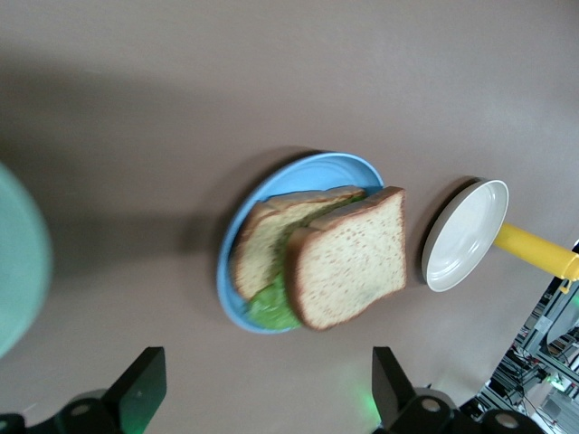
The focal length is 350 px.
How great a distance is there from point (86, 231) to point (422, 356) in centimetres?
73.5

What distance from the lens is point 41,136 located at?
19.9 centimetres

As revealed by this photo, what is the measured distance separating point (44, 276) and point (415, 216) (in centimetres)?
41.4

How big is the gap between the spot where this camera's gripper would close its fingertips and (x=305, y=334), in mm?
300

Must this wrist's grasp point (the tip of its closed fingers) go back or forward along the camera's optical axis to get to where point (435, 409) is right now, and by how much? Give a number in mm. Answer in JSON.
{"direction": "back", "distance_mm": 64}

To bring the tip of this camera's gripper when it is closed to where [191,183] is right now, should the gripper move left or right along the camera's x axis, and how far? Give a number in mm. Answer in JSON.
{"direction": "left", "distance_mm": 66}

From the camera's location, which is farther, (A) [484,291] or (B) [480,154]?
(A) [484,291]

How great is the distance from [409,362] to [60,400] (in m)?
0.636

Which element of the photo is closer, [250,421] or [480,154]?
[250,421]

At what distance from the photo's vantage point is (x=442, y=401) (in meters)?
0.104

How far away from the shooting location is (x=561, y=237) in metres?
1.001

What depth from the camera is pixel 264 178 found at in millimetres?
303

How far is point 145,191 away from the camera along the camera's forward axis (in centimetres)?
24.8

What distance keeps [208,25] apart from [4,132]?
0.133 m

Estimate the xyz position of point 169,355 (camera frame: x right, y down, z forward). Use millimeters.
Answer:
(-117, 129, 332)

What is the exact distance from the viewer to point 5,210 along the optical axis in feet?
0.633

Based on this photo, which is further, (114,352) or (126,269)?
(114,352)

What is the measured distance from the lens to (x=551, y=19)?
1.468 ft

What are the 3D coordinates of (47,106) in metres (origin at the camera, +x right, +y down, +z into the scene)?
(-0.137, -0.064, 0.195)

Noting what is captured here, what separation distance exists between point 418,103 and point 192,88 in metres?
0.248

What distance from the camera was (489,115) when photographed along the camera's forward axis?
1.534 feet

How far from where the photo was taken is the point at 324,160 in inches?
12.36

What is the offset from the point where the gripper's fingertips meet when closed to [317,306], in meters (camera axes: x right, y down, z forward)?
(0.033, 0.014, 0.145)

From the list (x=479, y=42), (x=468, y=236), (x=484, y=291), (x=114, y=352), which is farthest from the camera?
(x=484, y=291)

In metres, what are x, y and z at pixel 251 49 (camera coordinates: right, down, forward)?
(-0.029, -0.121, 0.247)

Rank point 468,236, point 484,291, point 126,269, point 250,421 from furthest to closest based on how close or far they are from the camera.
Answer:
point 484,291
point 468,236
point 250,421
point 126,269

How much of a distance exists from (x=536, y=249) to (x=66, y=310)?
681mm
